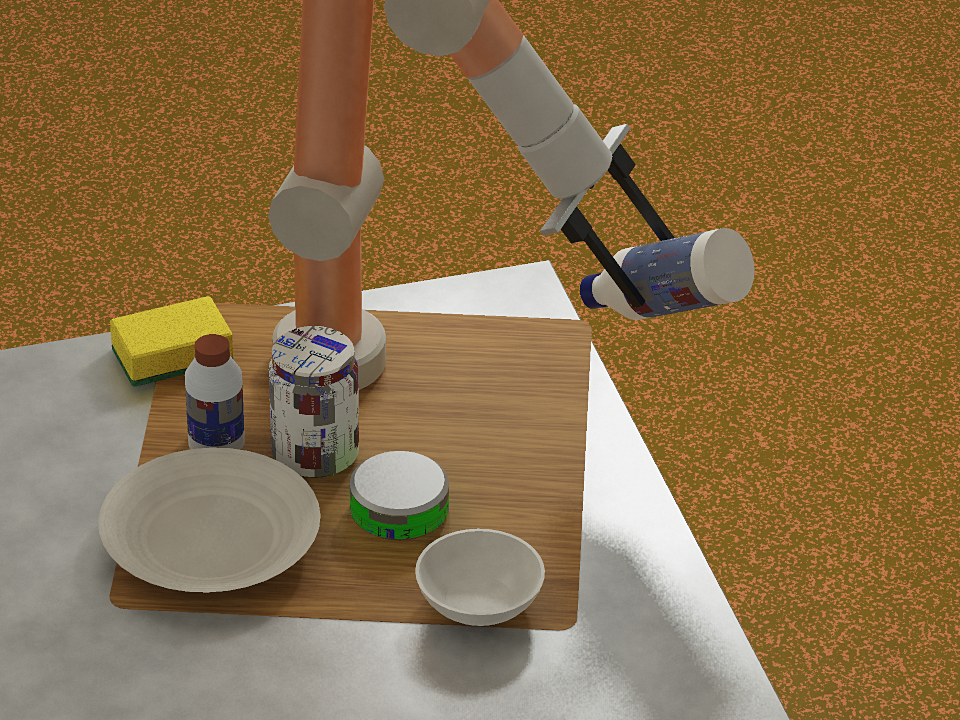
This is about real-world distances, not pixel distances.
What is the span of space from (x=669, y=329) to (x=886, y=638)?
0.592 m

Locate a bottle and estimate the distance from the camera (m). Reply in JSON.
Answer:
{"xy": [677, 275], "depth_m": 2.736}

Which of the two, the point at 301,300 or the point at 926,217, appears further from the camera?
the point at 926,217

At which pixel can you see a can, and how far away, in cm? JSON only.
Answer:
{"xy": [399, 495], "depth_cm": 276.5}

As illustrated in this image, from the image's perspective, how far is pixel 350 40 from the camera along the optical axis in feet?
8.906

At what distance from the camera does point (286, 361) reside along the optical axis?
2.777m

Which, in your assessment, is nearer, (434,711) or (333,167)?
(434,711)

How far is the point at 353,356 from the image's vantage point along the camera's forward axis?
9.145 feet

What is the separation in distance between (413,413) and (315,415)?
147 millimetres

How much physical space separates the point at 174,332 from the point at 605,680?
0.560 m

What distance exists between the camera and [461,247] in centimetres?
413.1

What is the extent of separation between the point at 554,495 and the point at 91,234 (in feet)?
4.786

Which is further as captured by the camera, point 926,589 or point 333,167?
point 926,589

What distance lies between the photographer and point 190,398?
282.4 cm

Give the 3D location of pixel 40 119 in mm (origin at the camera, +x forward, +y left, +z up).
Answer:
(4346, 586, 321)

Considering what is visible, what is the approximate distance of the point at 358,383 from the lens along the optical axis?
115.07 inches

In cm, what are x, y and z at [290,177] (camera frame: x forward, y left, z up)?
(282.1, 16.4, 15.8)

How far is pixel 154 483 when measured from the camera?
2.804 metres

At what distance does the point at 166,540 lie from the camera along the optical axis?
2.762 meters
